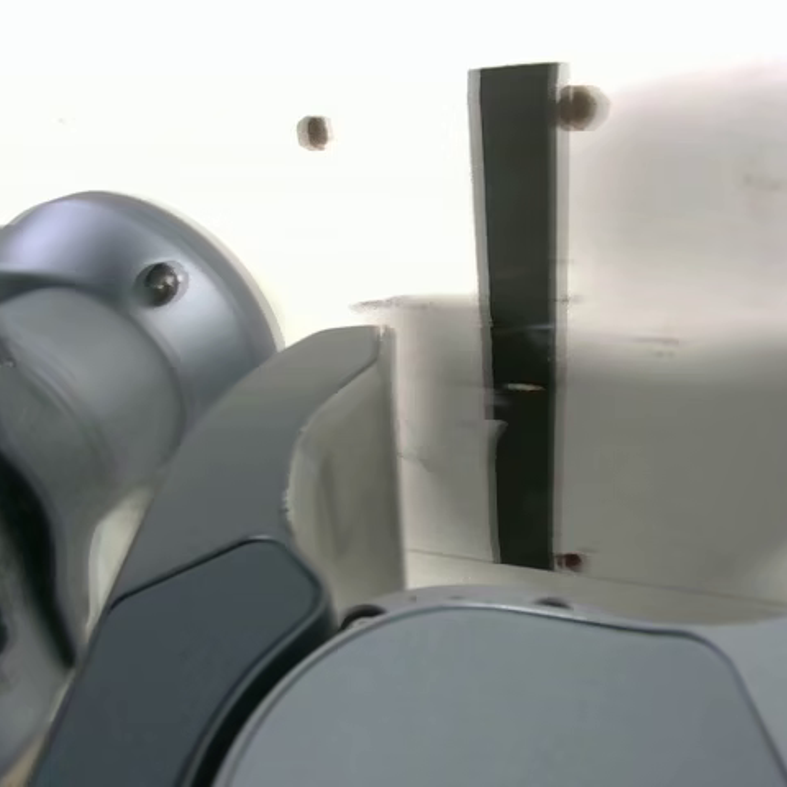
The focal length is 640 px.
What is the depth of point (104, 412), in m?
0.165
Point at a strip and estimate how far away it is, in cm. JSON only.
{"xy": [518, 313], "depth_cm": 17.0}
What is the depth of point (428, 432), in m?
0.199
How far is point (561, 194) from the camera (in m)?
0.152
